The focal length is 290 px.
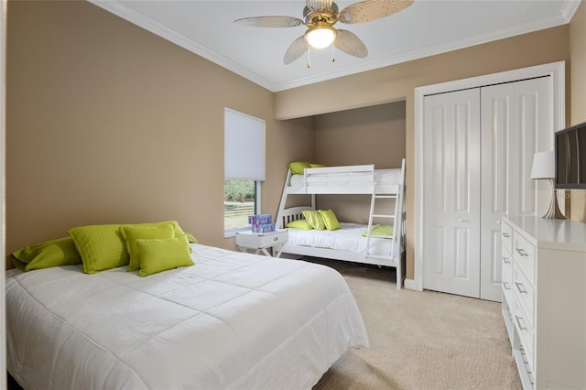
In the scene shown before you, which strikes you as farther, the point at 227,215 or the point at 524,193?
the point at 227,215

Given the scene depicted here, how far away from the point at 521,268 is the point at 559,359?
496 mm

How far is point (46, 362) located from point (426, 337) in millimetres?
2464

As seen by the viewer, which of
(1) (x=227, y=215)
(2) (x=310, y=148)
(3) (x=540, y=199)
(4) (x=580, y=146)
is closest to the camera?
(4) (x=580, y=146)

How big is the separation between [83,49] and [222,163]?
67.5 inches

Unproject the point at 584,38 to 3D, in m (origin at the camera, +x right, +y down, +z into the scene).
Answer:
(2.32, -1.24, 2.29)

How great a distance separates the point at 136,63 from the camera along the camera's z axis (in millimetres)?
2766

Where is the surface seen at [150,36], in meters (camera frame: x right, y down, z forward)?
(-1.42, -1.58, 2.87)

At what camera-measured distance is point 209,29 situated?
293 centimetres

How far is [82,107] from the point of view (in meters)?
2.39

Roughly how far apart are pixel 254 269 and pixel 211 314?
690 millimetres

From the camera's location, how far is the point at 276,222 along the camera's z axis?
4527 millimetres

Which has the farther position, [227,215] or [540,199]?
[227,215]

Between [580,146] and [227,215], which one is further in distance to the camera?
[227,215]

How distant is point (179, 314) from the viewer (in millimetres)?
1306

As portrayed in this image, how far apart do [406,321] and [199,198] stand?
2.52 m

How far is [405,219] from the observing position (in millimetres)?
3777

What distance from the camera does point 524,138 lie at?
114 inches

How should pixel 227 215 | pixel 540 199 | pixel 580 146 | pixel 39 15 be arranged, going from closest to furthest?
1. pixel 580 146
2. pixel 39 15
3. pixel 540 199
4. pixel 227 215

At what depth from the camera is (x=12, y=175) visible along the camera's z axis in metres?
2.02

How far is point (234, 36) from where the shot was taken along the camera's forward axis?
3.05 m

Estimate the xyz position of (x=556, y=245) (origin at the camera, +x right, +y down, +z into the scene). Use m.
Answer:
(1.20, 0.23, 1.31)

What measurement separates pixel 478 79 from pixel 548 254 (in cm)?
244
